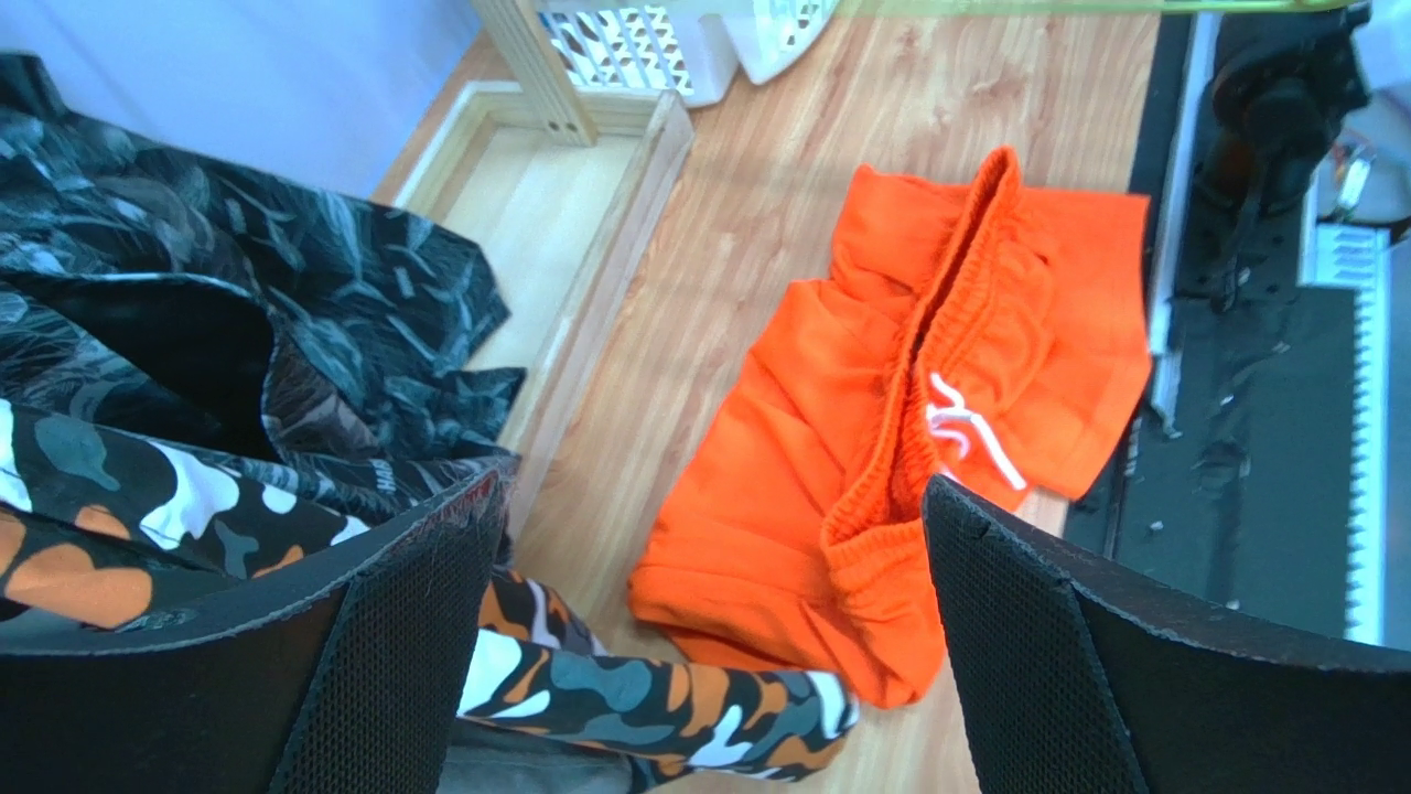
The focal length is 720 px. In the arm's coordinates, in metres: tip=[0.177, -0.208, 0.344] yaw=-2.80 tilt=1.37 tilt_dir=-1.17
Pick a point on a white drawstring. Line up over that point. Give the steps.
White drawstring: at (938, 415)
Going straight down, the gripper lands at: (861, 679)
Offset right in the image ≈ 0.062 m
Offset up in the image ≈ 0.148 m
Image right, in the arm's axes = (cos(yaw), sin(yaw)) = (cos(-2.80), sin(-2.80)) = (-0.942, -0.335)
Image up, in the arm's axes = (-sin(yaw), cos(yaw)) = (0.335, -0.942)
Move = offset right · image right + offset up · image up = 0.062 · (-0.942, -0.335) + 0.148 · (0.335, -0.942) = (-0.009, -0.160) m
Target = tip + move = (0.177, -0.208) + (-0.009, -0.160) = (0.168, -0.368) m
Distance to move = √((-0.009)² + (-0.160)²) = 0.160 m
Already lined up (within 0.02 m)? 0.160 ≥ 0.02, so no
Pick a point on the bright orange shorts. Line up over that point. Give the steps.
Bright orange shorts: at (972, 310)
Going straight down, the gripper lands at: (861, 679)
Offset right in the image ≈ 0.091 m
Offset up in the image ≈ 0.215 m
Image right, in the arm's axes = (cos(yaw), sin(yaw)) = (cos(-2.80), sin(-2.80)) = (-0.942, -0.335)
Image up, in the arm's axes = (-sin(yaw), cos(yaw)) = (0.335, -0.942)
Move = offset right · image right + offset up · image up = 0.091 · (-0.942, -0.335) + 0.215 · (0.335, -0.942) = (-0.014, -0.233) m
Target = tip + move = (0.177, -0.208) + (-0.014, -0.233) = (0.163, -0.441) m
Distance to move = √((-0.014)² + (-0.233)²) = 0.233 m
Already lined up (within 0.02 m)? 0.233 ≥ 0.02, so no
